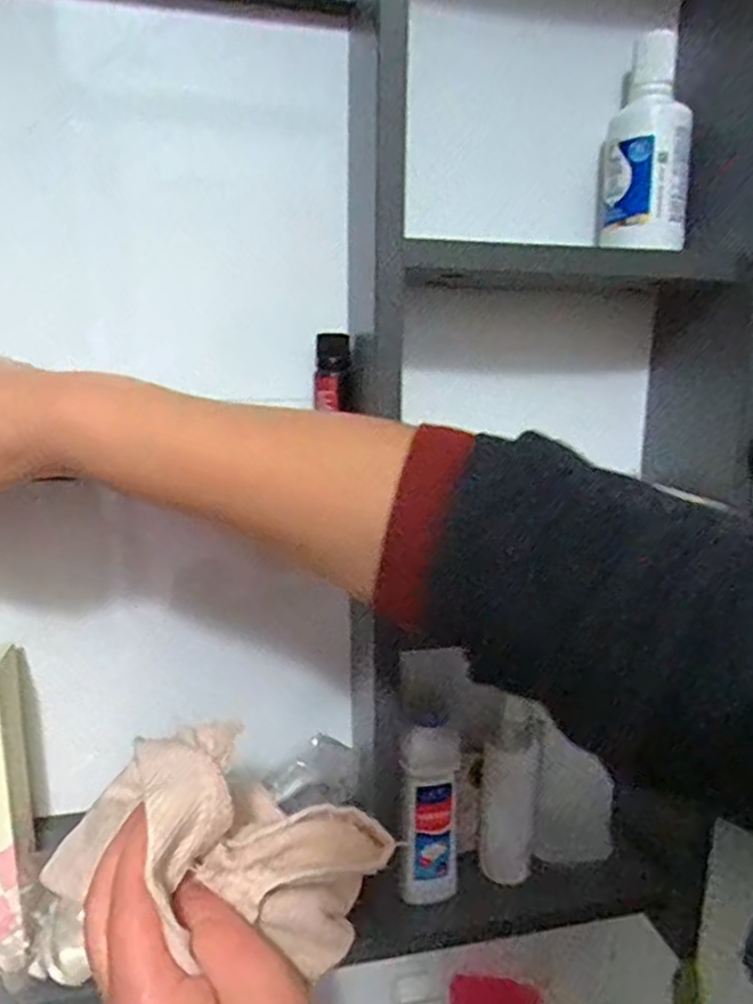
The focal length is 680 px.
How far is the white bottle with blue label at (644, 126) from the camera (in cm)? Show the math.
Edges: (653, 30), (638, 249)
True size ~ 13.6 cm
Apparent size = sqrt((653 - 638)**2 + (249 - 30)**2) = 220 px
Depth = focal length * true size / apparent size = 680 * 13.6 / 220 = 42.0 cm
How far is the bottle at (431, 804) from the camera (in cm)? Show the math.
Edges: (430, 724), (430, 905)
True size ~ 12.2 cm
Apparent size = 905 - 724 = 181 px
Depth = focal length * true size / apparent size = 680 * 12.2 / 181 = 45.8 cm
